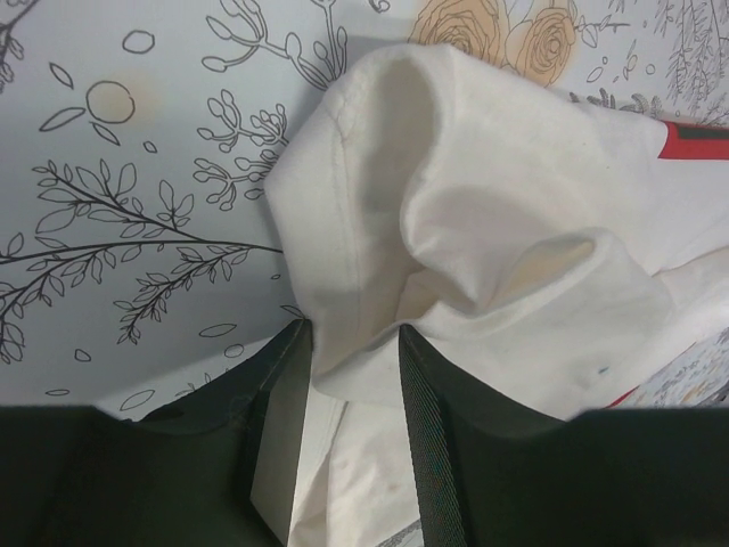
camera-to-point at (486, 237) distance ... 14.8 centimeters
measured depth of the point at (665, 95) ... 20.7 centimeters
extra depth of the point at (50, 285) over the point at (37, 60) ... 2.2 centimeters
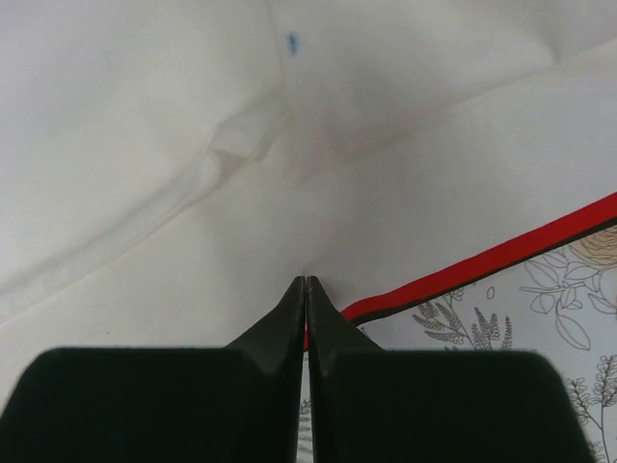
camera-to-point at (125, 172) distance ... 15.8 centimeters
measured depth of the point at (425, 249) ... 14.6 centimeters
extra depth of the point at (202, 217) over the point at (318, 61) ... 3.1 centimeters
